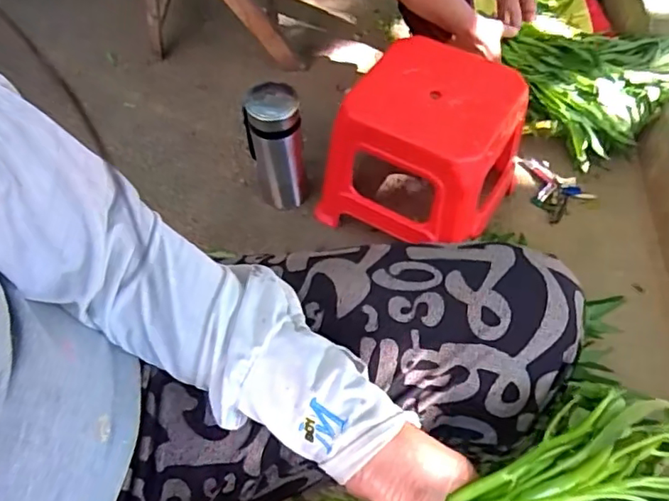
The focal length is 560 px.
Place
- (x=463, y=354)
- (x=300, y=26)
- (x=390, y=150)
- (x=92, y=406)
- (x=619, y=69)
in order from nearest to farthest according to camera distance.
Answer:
(x=92, y=406)
(x=463, y=354)
(x=390, y=150)
(x=619, y=69)
(x=300, y=26)

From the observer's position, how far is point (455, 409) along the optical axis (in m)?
0.40

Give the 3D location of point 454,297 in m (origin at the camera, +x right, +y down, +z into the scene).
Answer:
(0.084, 0.033, 0.393)

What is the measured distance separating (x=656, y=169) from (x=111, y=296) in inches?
36.97

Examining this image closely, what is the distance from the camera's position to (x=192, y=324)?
35.9 centimetres

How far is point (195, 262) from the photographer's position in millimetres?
376

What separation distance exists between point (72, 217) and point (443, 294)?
241 mm

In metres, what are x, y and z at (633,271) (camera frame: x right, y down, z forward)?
(0.492, 0.034, 0.929)

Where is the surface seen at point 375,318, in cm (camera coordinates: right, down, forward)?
(2.8, 4.7, 39.1)

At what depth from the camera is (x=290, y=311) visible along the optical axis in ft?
1.24

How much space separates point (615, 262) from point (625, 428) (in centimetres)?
63.3

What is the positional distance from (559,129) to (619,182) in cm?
14.2

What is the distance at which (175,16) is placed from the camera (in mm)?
1311

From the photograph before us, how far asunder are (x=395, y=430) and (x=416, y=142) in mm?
504

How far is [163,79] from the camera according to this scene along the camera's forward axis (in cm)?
120.0

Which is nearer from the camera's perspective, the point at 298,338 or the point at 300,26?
the point at 298,338

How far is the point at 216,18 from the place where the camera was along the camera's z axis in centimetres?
129.4

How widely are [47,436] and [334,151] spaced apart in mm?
645

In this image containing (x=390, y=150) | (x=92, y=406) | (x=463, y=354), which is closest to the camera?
(x=92, y=406)

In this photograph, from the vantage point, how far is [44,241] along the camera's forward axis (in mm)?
311

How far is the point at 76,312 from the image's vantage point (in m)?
0.35

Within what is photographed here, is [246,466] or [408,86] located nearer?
[246,466]

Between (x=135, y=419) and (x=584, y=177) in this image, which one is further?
(x=584, y=177)
